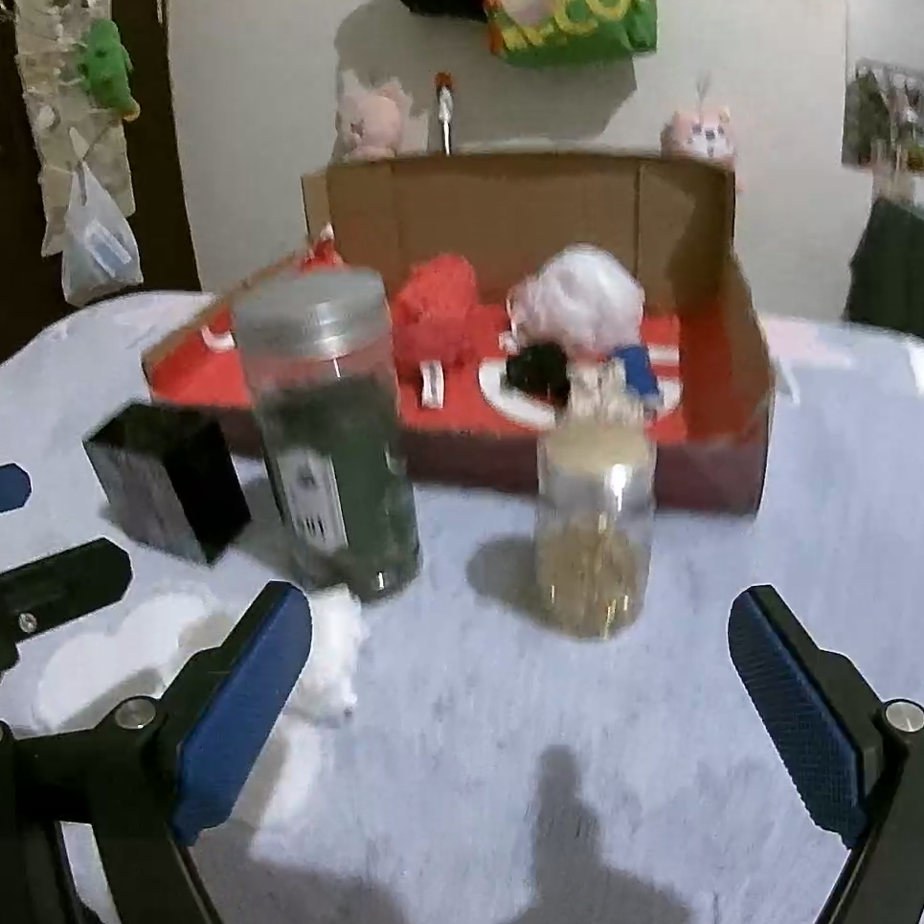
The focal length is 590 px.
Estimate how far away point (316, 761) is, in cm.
17.1
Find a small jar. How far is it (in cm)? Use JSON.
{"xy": [316, 336], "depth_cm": 17.7}
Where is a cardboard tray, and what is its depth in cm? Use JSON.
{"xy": [507, 211], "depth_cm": 47.2}
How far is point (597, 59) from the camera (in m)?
1.01
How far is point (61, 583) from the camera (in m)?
0.11
